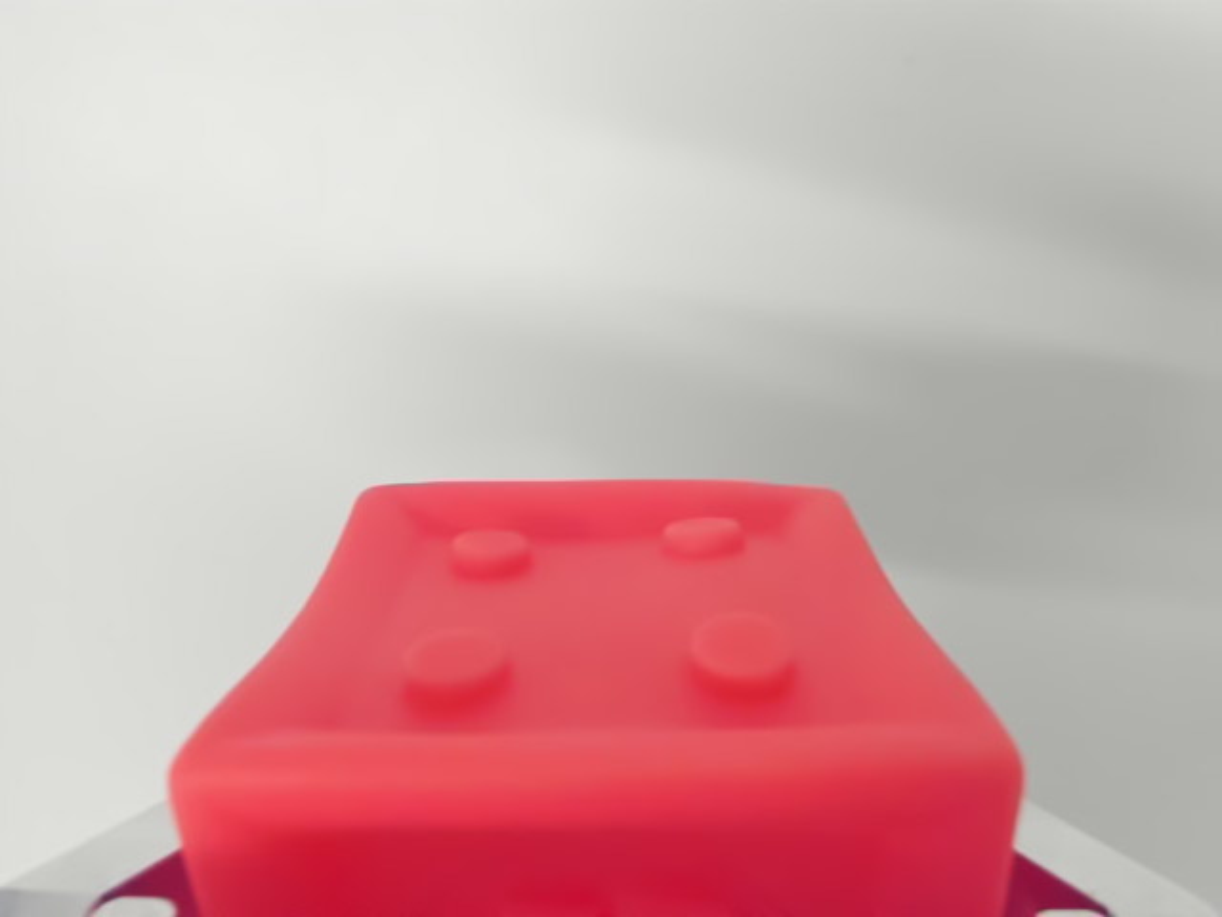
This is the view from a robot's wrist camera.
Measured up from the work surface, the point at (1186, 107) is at 0.000 metres.
